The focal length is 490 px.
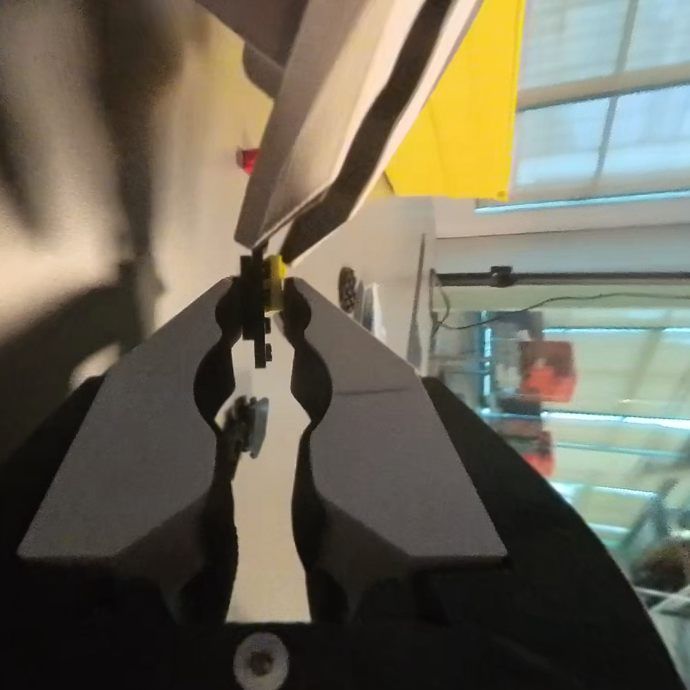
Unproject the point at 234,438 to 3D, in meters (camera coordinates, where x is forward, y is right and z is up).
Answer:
(0.177, -0.043, -0.034)

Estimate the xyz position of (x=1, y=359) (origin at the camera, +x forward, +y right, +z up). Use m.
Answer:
(0.088, -0.070, -0.003)

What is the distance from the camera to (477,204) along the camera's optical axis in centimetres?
359.6

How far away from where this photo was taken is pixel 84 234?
0.108m

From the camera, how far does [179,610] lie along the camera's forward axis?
14.8 cm

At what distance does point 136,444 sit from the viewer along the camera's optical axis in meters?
0.077

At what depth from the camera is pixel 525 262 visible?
3553mm

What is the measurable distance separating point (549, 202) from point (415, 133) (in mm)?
3449

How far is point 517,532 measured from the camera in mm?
73

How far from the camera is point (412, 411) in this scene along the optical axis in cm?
9.1

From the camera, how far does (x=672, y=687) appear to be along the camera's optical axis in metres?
0.060

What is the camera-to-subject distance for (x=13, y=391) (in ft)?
0.297

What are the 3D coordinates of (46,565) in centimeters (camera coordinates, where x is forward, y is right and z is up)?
(5.9, -3.9, -2.9)
